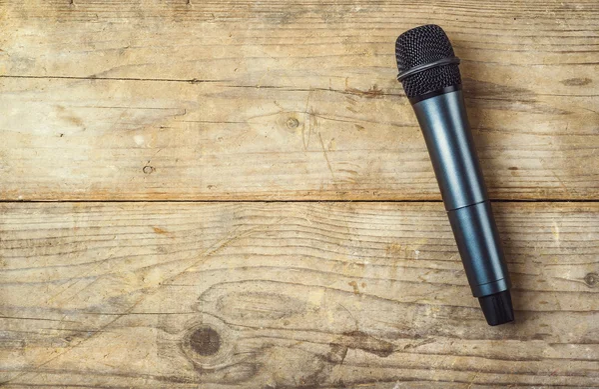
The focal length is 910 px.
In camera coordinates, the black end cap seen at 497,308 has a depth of 73 cm.
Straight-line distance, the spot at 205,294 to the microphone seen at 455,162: 24 cm.
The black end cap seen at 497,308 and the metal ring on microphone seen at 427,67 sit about 20 cm from each other.
